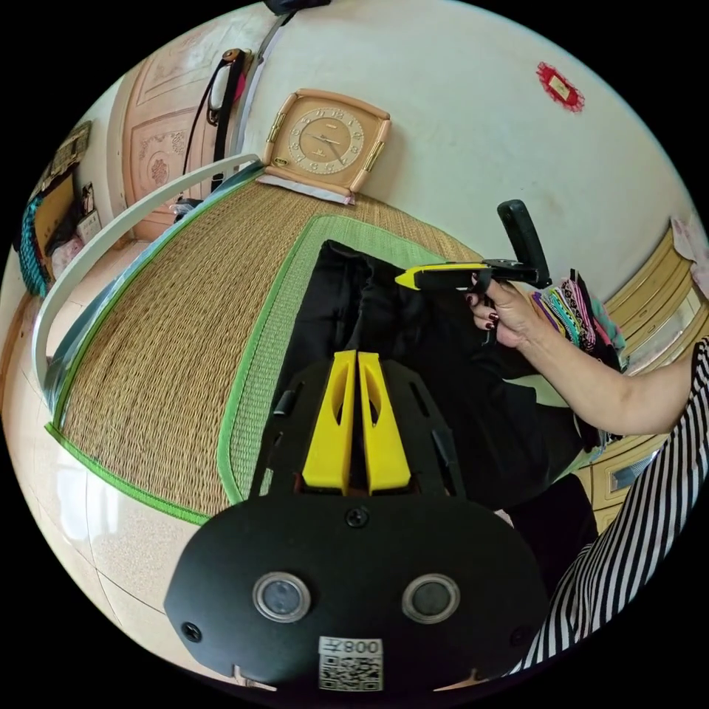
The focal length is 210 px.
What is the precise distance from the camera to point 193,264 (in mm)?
266

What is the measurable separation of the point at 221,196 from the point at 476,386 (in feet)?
2.483

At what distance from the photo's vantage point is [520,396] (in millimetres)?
389

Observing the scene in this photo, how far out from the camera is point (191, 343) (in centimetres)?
21.3

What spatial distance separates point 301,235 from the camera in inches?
15.52

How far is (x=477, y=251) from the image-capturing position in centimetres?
82.1

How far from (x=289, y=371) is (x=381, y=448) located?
0.196m

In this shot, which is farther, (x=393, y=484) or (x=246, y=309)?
(x=246, y=309)

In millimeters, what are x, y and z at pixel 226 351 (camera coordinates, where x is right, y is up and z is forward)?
(-164, 11, 229)

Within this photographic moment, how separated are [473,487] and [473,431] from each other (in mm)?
91

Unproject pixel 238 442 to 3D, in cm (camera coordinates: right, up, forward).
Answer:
(-12.5, -8.5, 18.6)

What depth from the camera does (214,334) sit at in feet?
0.762

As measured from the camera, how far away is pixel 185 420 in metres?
0.172

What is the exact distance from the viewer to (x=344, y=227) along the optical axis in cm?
47.7

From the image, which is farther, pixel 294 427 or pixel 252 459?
pixel 252 459

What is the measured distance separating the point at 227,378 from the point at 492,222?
107.7 centimetres

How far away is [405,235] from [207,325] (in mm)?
609

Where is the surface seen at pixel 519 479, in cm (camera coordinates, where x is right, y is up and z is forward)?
(31.8, -23.4, 29.2)

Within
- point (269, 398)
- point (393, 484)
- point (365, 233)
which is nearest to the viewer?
point (393, 484)

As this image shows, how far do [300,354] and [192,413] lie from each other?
0.150m

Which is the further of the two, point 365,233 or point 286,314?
point 365,233

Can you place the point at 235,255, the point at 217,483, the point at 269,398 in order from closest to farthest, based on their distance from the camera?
1. the point at 217,483
2. the point at 269,398
3. the point at 235,255

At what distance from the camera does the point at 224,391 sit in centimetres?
20.7
